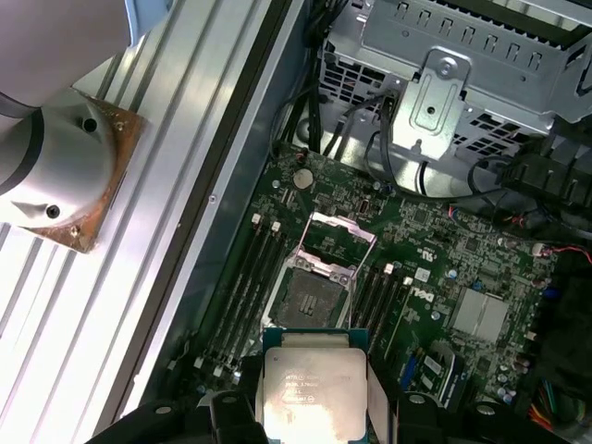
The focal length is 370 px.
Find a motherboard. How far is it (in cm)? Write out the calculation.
Position in the image: (331, 253)
Endpoints: (224, 266), (529, 340)
Size in pixels = √((529 − 224)² + (340 − 266)²) = 314 px
True size ≈ 30.9 cm
Depth = focal length × true size / size in pixels = 370 × 30.9 / 314 = 36.4 cm
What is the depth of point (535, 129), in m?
0.29
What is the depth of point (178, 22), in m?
0.41
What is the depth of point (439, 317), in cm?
35.7
